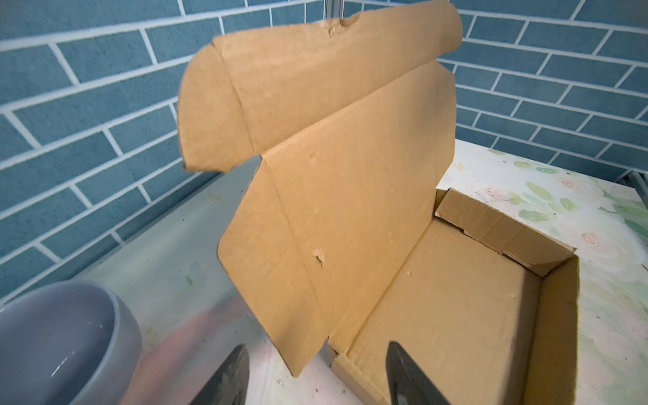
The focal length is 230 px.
Point (400,49) and point (389,380): which is further from the camera? -> point (400,49)
closer to camera: point (549,350) or point (489,282)? -> point (549,350)
Please estimate how far point (389,380) lies from point (549,350). I need it in metres. Digits only. -> 0.264
Which is closer to where the photo was taken from, point (194,287) or point (345,340)? -> point (345,340)
How far off is point (194,287) from point (400,49) (metres)? Digits only. -> 0.318
